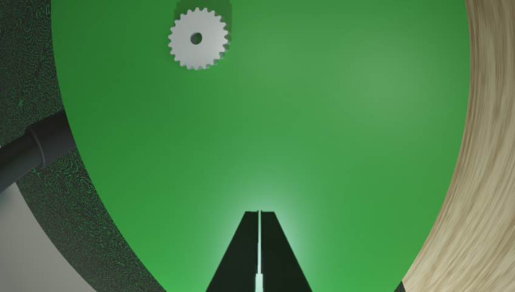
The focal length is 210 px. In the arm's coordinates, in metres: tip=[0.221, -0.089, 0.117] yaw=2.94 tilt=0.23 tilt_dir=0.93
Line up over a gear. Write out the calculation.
Gear: pixel (209, 41)
Where the gripper would land: (269, 154)
Gap right in the image ≈ -0.047 m
Gap up in the image ≈ 0.103 m
Image right, in the arm's axes = (cos(yaw), sin(yaw)) = (cos(2.94), sin(2.94)) = (-0.980, 0.200)
Image up, in the arm's axes = (-sin(yaw), cos(yaw)) = (-0.200, -0.980)
Move = gap right · image right + gap up · image up = -0.047 · (-0.980, 0.200) + 0.103 · (-0.200, -0.980) = (0.025, -0.110) m
Target = tip + move = (0.221, -0.089) + (0.025, -0.110) = (0.246, -0.199) m
Distance to move = √(0.025² + (-0.110)²) = 0.113 m
Already lined up (within 0.02 m)? 0.113 ≥ 0.02, so no
